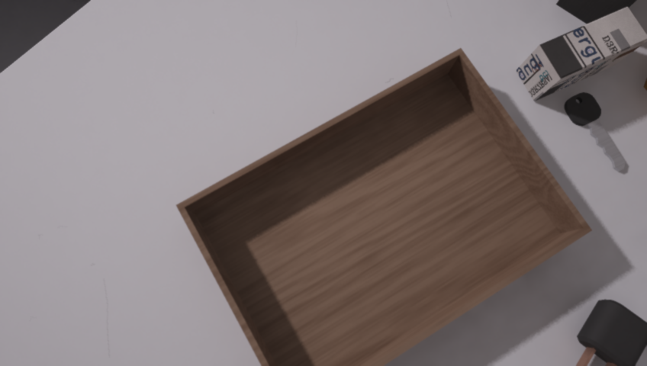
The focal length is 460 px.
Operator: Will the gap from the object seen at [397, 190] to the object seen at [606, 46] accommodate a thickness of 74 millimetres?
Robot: no
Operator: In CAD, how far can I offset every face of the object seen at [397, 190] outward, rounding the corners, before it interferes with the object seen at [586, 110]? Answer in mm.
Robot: 47
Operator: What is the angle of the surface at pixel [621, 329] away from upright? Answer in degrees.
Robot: 90
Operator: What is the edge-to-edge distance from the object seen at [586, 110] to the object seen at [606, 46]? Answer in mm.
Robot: 7
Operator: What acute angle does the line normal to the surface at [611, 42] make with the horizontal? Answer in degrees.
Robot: 90
